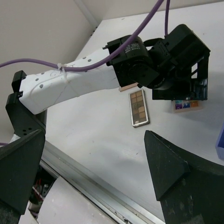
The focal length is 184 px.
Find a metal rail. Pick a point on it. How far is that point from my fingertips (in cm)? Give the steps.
Where the fingertips would meet: pixel (93, 134), depth ≈ 14.9 cm
Metal rail: pixel (101, 187), depth ≈ 51.3 cm
Forward = object depth - fingertip depth = 51.3 - 14.9 = 36.4 cm
Right of the fingertips ≈ 0.8 cm
Down from the fingertips ≈ 19.7 cm
Distance = √(forward² + right² + down²) = √(36.4² + 0.8² + 19.7²) = 41.4 cm
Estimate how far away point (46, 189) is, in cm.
60.3
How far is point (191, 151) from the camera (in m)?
0.43
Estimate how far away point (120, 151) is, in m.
0.54
